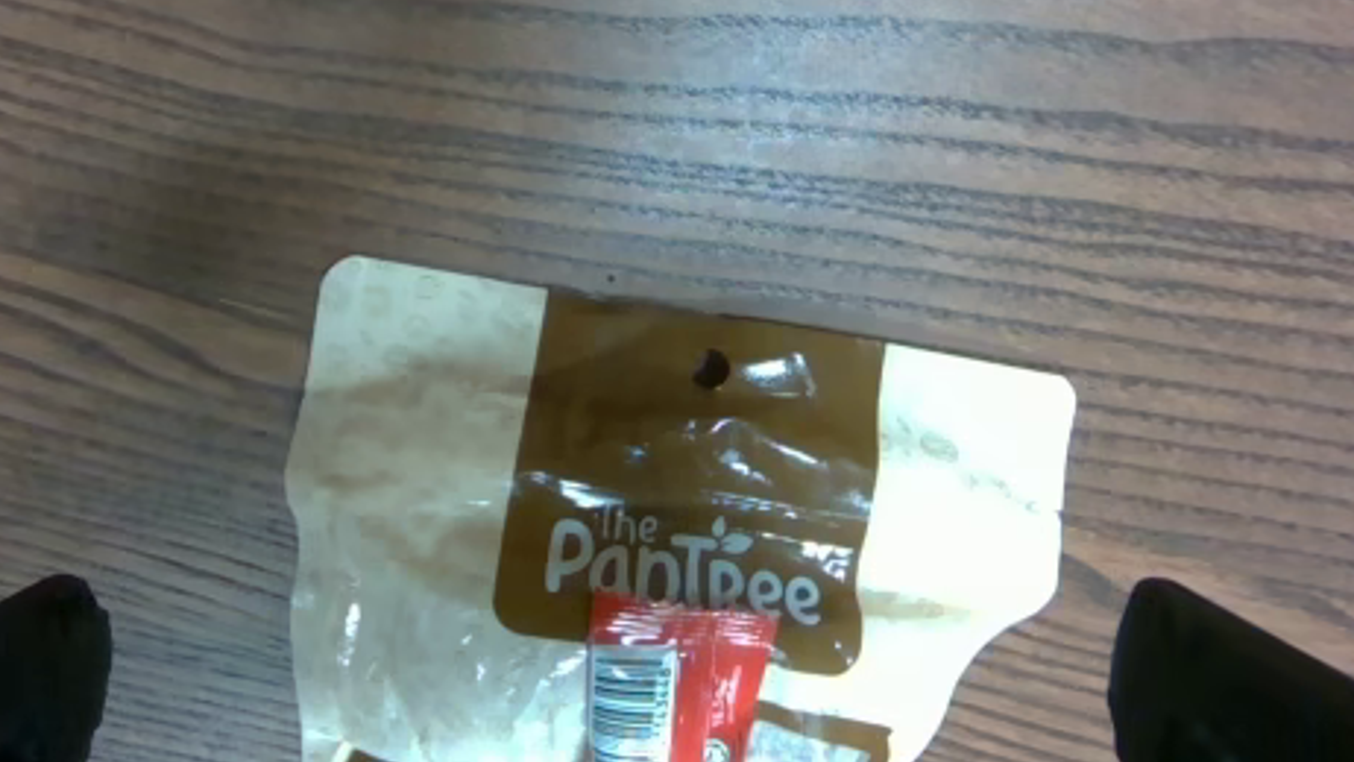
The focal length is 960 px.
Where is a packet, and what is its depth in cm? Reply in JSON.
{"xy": [567, 444], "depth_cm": 18.3}
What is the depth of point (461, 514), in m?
0.18
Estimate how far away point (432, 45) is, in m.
0.18
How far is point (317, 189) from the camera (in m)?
0.18
